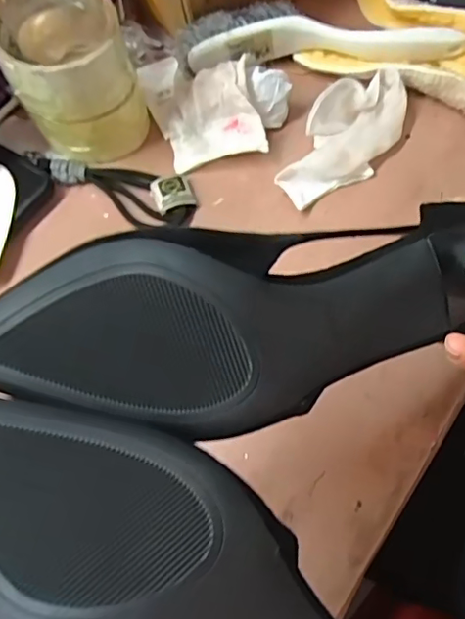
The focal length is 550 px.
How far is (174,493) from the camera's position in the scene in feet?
0.574

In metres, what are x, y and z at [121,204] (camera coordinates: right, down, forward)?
(-0.078, -0.076, 0.445)

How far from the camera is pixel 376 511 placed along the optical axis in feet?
1.060

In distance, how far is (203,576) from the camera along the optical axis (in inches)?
6.42

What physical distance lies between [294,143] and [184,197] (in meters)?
0.106

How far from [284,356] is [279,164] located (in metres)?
0.278

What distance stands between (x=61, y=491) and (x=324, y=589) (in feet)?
0.630

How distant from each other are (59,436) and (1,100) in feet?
1.240

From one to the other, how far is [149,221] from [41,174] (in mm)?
87

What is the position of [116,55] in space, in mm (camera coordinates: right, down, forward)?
(-73, -171, 410)

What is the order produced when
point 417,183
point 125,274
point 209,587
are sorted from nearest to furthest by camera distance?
1. point 209,587
2. point 125,274
3. point 417,183

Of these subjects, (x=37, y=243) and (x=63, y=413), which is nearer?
(x=63, y=413)

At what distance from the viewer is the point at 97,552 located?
0.167 meters

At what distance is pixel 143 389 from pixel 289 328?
0.056m

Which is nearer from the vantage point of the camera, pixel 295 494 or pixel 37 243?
pixel 295 494

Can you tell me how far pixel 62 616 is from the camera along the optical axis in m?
0.156

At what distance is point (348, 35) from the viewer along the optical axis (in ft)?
1.491

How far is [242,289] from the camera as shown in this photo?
196 mm

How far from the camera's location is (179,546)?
166 millimetres

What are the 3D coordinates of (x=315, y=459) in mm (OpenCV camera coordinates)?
(54, 96, 338)

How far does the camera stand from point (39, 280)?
212mm

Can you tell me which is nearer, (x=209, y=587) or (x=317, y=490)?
(x=209, y=587)

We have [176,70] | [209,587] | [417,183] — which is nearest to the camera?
[209,587]
